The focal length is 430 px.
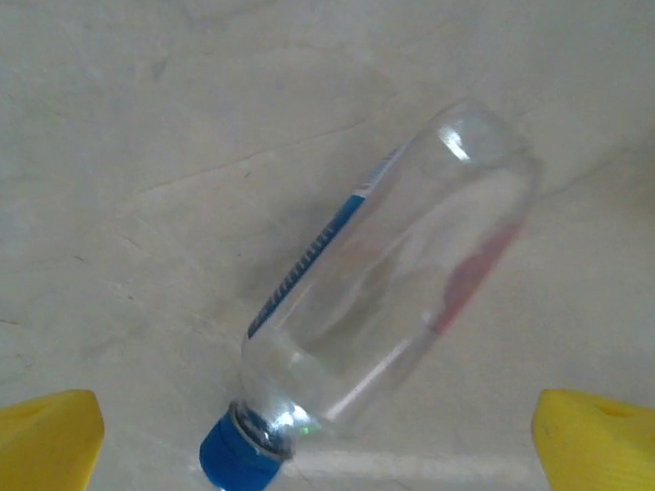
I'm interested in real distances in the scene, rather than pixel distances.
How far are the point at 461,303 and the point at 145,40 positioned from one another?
16.6 centimetres

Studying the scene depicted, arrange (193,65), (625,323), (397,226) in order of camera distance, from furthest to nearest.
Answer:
(625,323) → (193,65) → (397,226)

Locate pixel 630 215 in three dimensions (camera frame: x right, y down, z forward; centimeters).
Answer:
(13.8, -1.4, 19.9)

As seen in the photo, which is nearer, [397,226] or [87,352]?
[397,226]

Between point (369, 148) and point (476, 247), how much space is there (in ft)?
0.224

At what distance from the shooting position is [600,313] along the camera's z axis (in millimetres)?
201

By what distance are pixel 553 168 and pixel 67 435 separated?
0.665ft

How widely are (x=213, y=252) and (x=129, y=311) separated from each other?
0.151ft

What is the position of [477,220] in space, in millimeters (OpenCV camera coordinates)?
(51, -9, 148)

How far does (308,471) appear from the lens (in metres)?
0.197

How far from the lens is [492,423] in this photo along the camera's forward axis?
20.1 centimetres

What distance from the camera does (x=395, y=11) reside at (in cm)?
18.7

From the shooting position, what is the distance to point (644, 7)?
7.63 inches

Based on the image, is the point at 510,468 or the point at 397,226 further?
the point at 510,468

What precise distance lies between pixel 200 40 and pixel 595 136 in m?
0.179

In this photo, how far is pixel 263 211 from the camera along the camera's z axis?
0.617 feet

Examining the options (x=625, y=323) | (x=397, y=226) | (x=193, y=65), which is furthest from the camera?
(x=625, y=323)

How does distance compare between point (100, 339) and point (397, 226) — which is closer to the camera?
point (397, 226)

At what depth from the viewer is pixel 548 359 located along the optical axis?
0.201 metres

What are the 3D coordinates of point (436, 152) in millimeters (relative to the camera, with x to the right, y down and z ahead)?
(39, -33, 154)

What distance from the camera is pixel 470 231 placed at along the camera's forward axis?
5.83 inches

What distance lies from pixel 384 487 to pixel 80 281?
16.6 cm

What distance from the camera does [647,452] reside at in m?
0.065
